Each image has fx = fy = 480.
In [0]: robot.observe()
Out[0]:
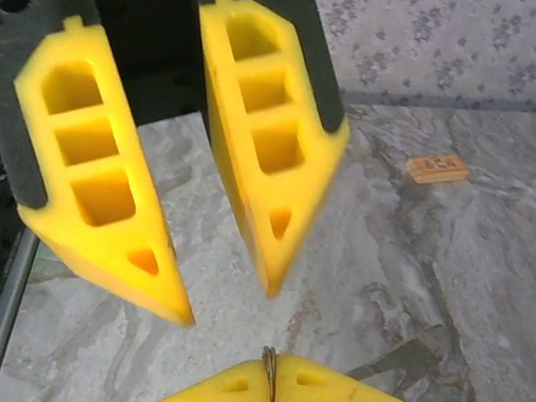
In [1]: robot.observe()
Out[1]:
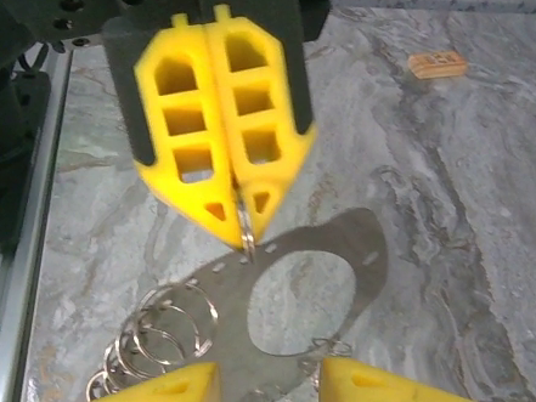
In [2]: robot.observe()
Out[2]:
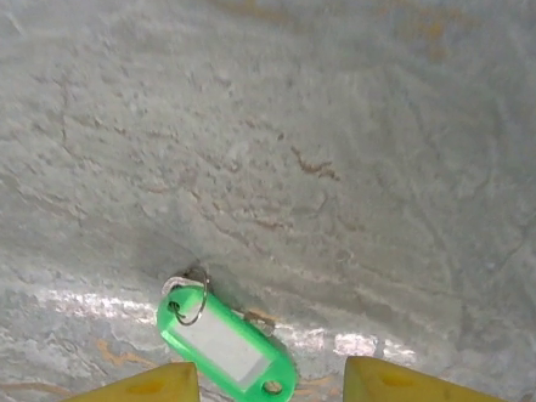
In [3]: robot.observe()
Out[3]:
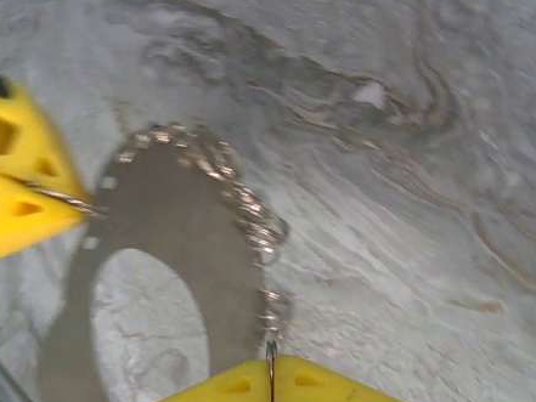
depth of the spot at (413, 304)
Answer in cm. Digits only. 24.9
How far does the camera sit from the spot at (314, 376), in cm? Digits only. 8.1
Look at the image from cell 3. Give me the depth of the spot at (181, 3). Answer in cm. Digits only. 43.6
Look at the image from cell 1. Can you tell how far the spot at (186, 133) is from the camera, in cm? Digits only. 13.3
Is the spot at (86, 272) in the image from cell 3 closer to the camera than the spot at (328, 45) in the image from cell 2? No.
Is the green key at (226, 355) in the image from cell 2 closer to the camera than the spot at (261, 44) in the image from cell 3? Yes.
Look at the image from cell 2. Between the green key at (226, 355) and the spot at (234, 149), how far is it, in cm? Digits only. 6.2
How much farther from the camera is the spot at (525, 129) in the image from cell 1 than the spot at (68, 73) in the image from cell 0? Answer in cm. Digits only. 38.8
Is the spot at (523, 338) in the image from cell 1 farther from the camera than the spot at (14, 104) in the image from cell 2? Yes.
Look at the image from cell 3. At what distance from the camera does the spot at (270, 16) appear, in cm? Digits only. 38.2
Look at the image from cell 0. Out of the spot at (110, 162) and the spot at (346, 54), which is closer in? spot at (110, 162)
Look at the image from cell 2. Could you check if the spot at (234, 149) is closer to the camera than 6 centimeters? No.
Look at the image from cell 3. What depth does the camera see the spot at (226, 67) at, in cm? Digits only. 37.7
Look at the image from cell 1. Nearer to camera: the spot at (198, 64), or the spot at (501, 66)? spot at (198, 64)
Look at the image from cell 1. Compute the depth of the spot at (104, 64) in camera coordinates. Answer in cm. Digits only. 47.0
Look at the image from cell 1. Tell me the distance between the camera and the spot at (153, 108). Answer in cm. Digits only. 12.3
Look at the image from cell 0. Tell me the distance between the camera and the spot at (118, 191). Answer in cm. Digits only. 9.8
